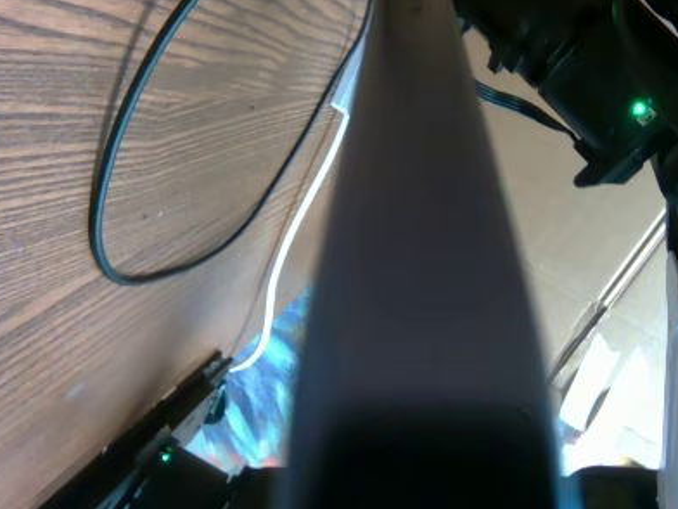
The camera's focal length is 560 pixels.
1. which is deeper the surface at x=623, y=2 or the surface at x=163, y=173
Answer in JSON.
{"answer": "surface at x=163, y=173"}
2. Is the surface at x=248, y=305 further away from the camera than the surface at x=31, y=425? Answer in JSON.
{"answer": true}
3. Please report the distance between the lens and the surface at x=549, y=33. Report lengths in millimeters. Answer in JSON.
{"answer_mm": 224}
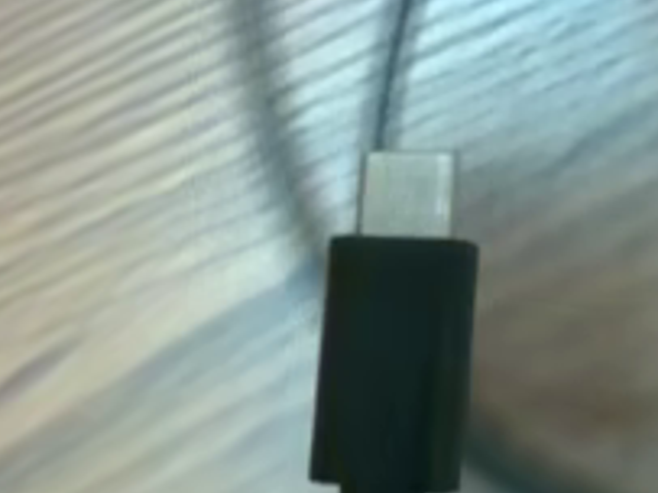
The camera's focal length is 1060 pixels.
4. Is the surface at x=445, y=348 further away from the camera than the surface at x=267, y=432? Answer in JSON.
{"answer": false}
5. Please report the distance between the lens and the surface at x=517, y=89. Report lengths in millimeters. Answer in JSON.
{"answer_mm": 212}
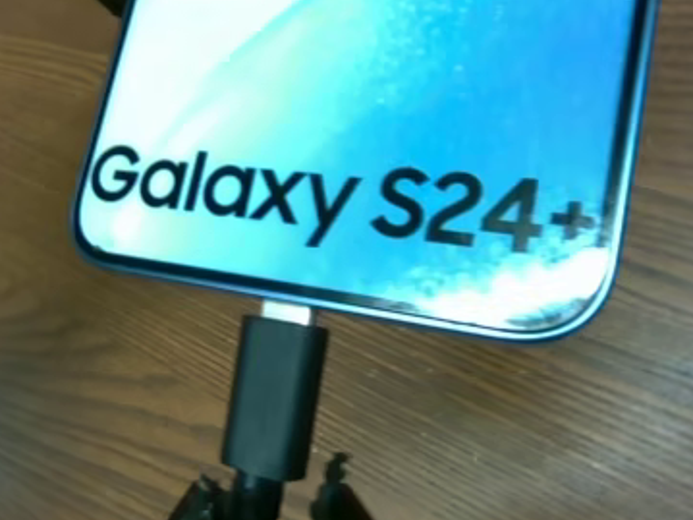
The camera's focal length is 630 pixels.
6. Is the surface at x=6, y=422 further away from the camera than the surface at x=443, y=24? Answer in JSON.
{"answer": true}
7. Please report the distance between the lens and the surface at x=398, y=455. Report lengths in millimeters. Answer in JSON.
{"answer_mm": 258}
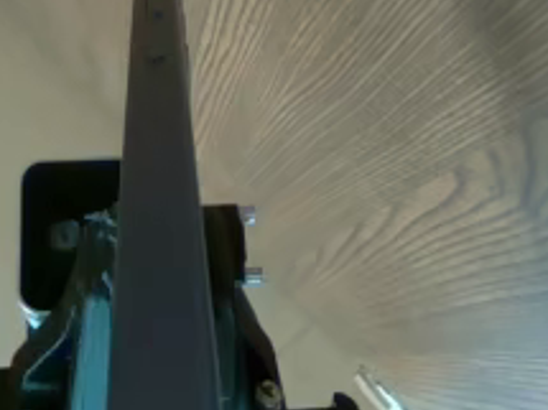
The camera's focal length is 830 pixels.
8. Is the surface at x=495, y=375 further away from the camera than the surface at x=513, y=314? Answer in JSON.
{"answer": true}
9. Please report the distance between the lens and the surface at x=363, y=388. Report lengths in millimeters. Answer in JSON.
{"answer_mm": 885}
